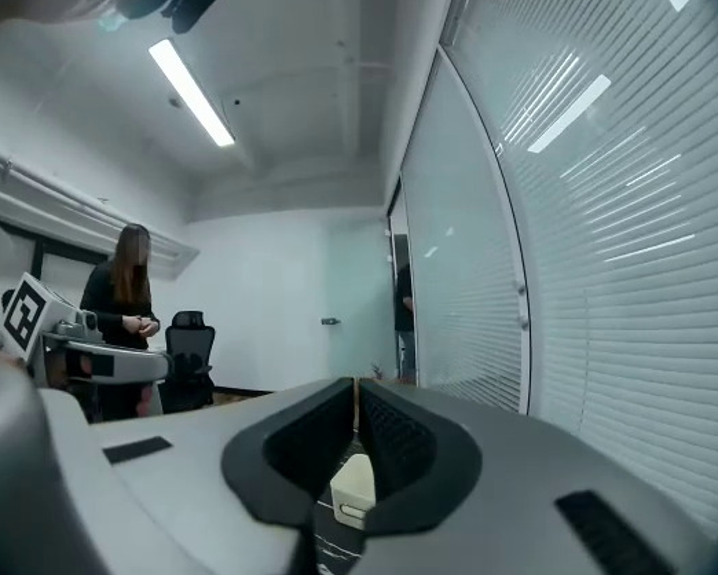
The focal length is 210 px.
| the point at (387,263) to the point at (187,361) depth separation | 0.99 m |
| estimated depth of the point at (446,296) | 1.02 m |
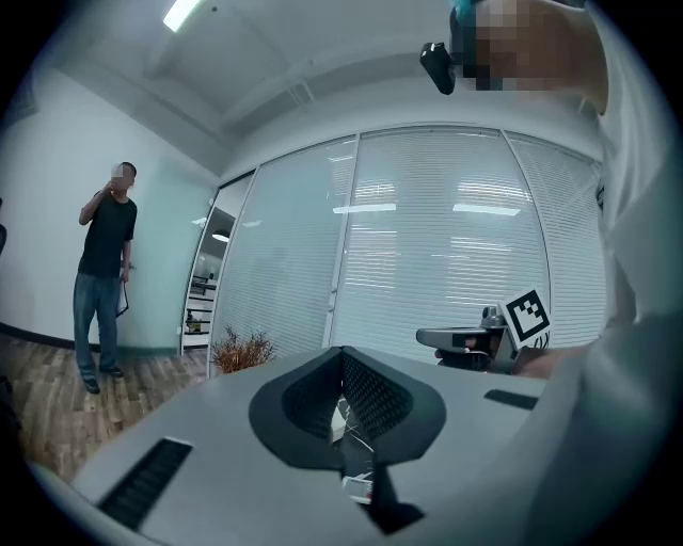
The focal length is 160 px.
| the point at (271,253) to the point at (345,236) depth separation | 0.19 m |
| estimated depth of the point at (305,229) | 0.98 m |
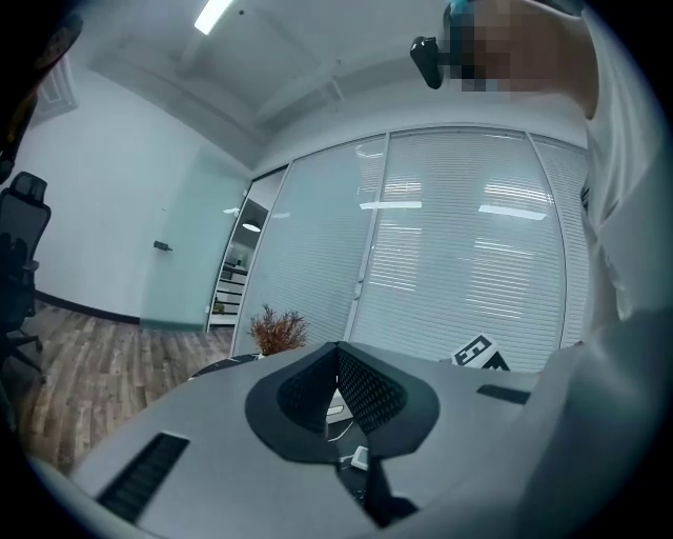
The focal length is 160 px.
| the point at (209,356) to the point at (372,392) depth separation | 1.26 m |
| estimated depth of the point at (263,258) | 1.37 m |
